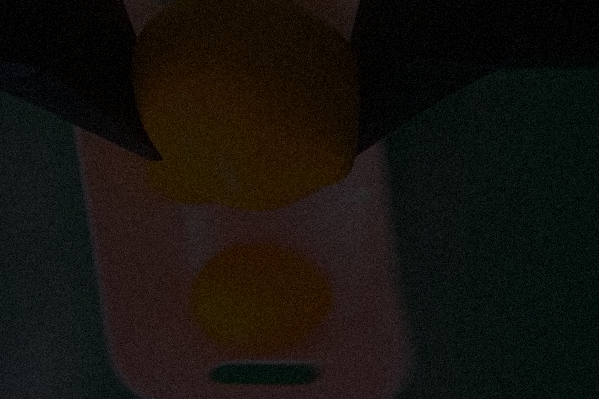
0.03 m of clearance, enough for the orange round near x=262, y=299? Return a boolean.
False
